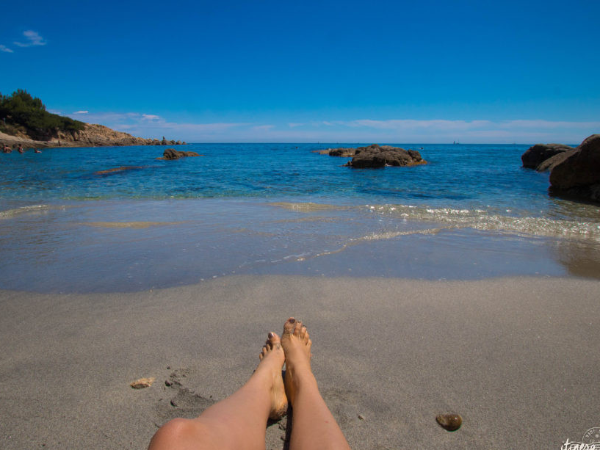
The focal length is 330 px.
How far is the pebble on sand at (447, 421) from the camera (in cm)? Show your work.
Opposite edges: (435, 420), (462, 420)
Physical size ~ 14.1 cm
Size in pixels = 462 - 435 = 27 px
Depth = focal length * physical size / size in pixels = 330 * 14.1 / 27 = 172.3 cm
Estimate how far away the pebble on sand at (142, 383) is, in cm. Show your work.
Opposite edges: (129, 385), (154, 380)
Physical size ~ 14.9 cm
Size in pixels = sqrt((154 - 129)**2 + (385 - 380)**2) = 25 px
Depth = focal length * physical size / size in pixels = 330 * 14.9 / 25 = 196.7 cm
